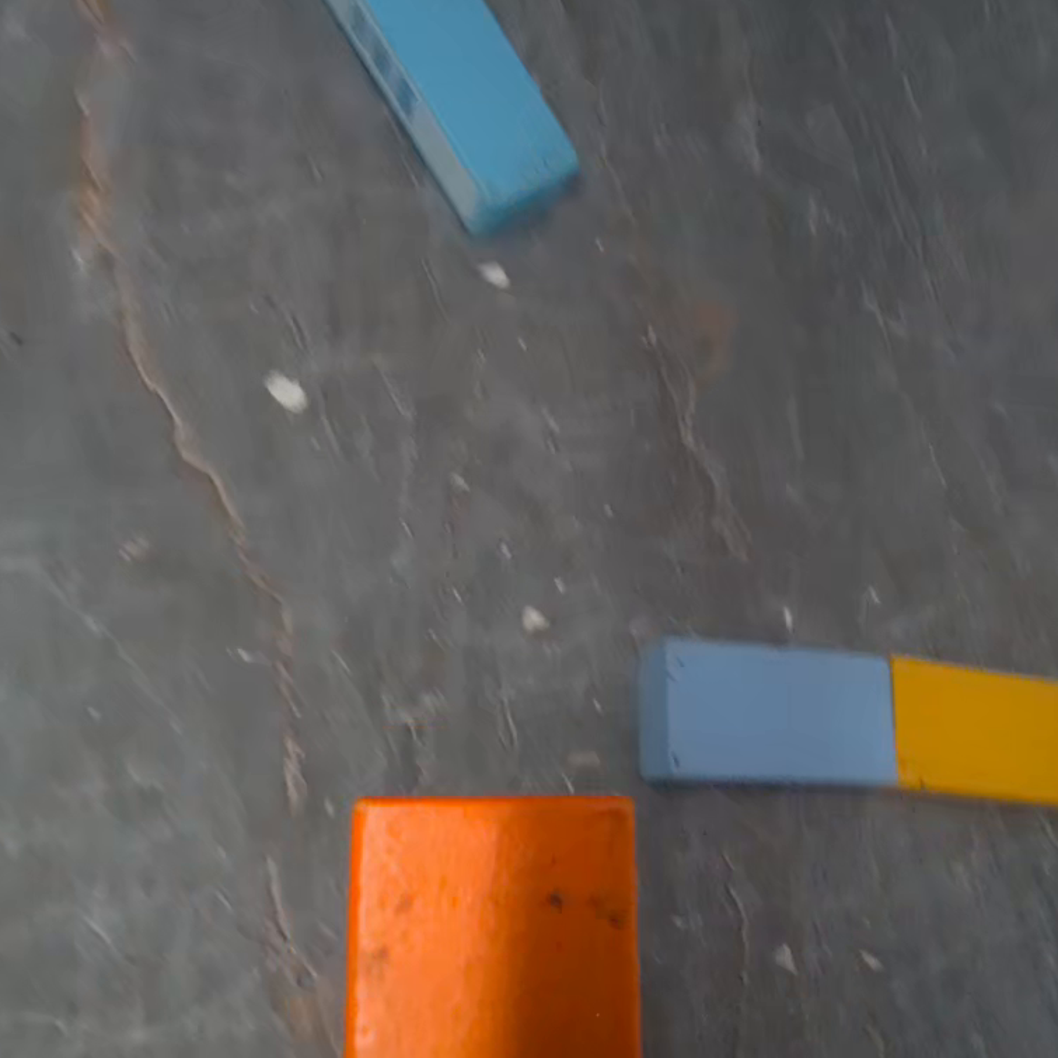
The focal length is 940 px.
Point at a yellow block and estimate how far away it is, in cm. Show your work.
Location: (998, 739)
Edge pixels: (1025, 802), (1041, 680)
Size in pixels = √((1041 - 1025)² + (802 - 680)²) = 123 px
Real size ≈ 3.0 cm
Distance from the camera = focal length × real size / size in pixels = 940 × 3.0 / 123 = 22.9 cm
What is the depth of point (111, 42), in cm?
20.7
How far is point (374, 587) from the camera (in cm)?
20.5
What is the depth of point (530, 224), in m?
0.23
